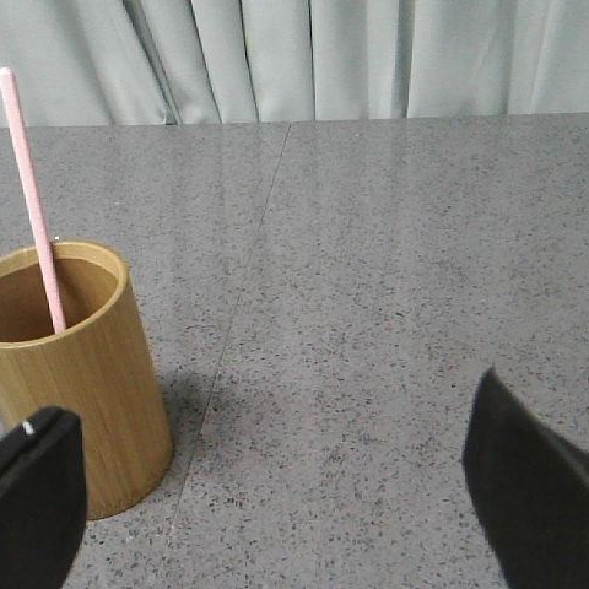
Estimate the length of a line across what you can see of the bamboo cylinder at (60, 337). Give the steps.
True size ≈ 14.9 cm
Opposite edges: (15, 251), (144, 495)
Apparent size = √((144 − 15)² + (495 − 251)²) = 276 px
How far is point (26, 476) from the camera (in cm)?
9.2
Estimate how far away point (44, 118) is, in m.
0.799
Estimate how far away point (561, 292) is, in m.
0.445
